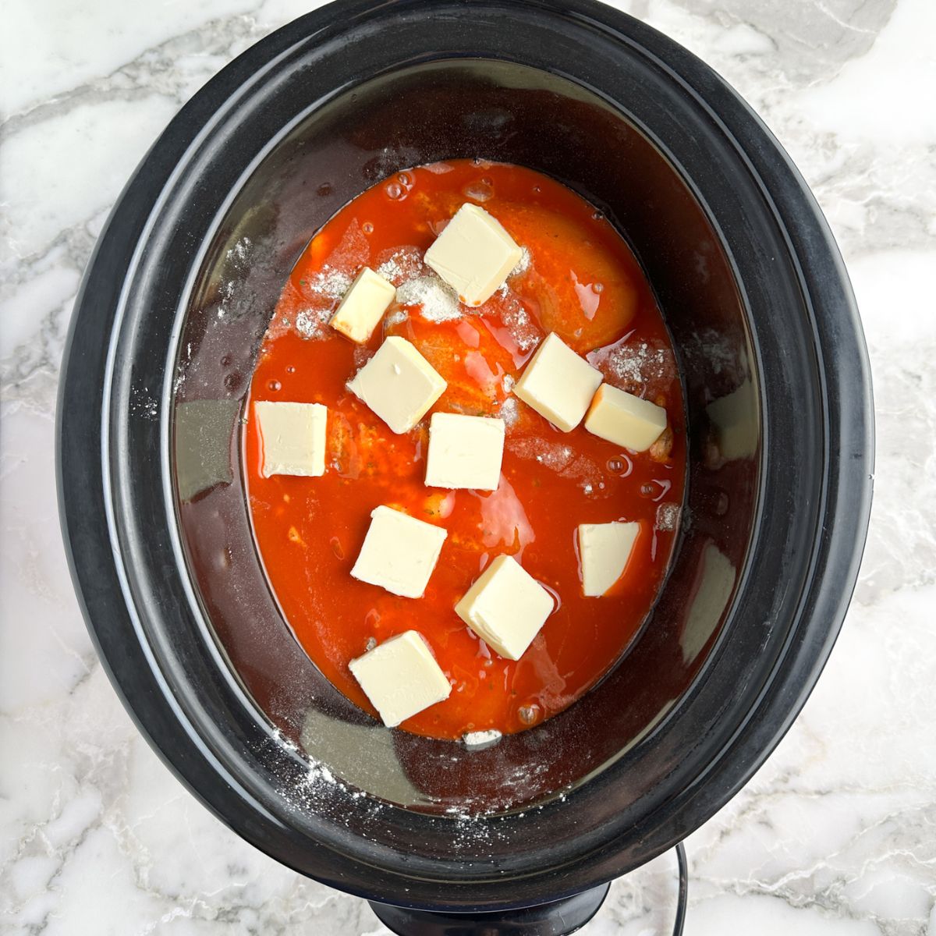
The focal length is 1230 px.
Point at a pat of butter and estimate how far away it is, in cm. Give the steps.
Pixel: (505, 608)
Opposite edges: (500, 556), (512, 659)
Span in the image = √((512 - 500)² + (659 - 556)²) = 104 px
Real span ≈ 3.9 cm
Distance = focal length × real span / span in the image = 1230 × 3.9 / 104 = 46.1 cm
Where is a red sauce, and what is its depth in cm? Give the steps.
Pixel: (534, 450)
Opposite edges: (459, 735), (478, 160)
Span in the image = √((478 - 459)² + (735 - 160)²) = 575 px
Real span ≈ 22.1 cm
Distance = focal length × real span / span in the image = 1230 × 22.1 / 575 = 47.3 cm
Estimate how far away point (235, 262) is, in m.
0.448
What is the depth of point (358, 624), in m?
0.474
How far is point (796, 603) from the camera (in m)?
0.409
